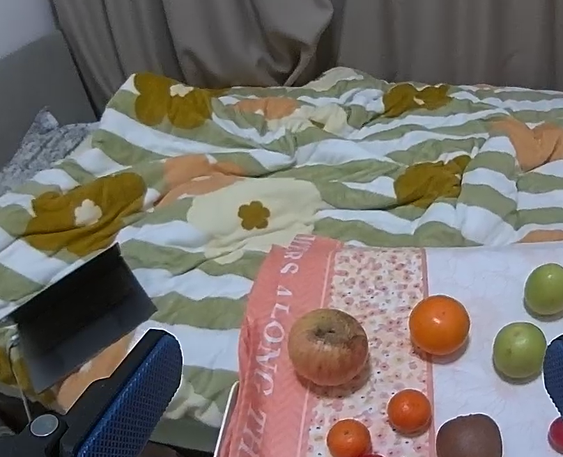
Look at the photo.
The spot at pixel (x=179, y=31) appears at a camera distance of 136 cm.
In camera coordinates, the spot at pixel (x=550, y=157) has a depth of 91 cm.
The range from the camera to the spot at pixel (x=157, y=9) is 136 cm.
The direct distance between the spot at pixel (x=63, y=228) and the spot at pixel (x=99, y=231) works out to 9 cm.
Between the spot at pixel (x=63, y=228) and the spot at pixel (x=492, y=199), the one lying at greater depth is the spot at pixel (x=63, y=228).
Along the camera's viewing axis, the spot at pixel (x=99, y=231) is 96 cm out.
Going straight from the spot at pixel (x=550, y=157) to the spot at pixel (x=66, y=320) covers 117 cm.
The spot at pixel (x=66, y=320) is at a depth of 77 cm.
